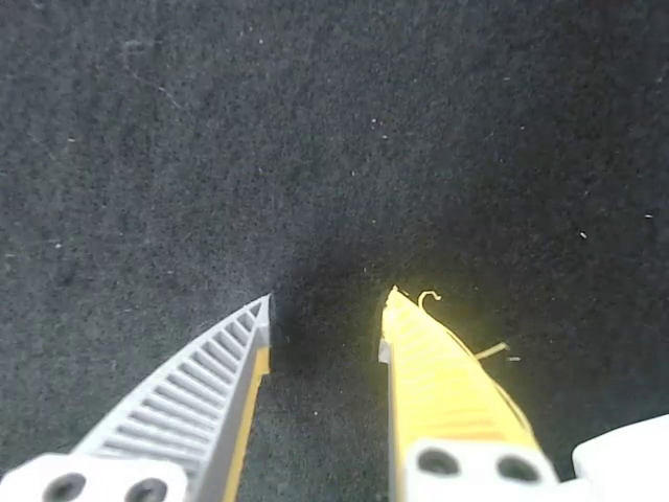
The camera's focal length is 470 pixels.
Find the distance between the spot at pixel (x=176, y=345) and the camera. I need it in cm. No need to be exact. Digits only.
13
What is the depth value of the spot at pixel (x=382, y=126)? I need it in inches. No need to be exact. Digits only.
5
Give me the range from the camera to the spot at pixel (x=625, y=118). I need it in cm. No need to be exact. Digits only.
13
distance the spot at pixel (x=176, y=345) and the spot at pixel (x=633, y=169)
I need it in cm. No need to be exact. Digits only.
13
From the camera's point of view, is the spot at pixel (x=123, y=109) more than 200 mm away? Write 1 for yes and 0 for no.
0
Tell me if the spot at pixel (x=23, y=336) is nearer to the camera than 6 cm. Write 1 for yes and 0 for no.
0
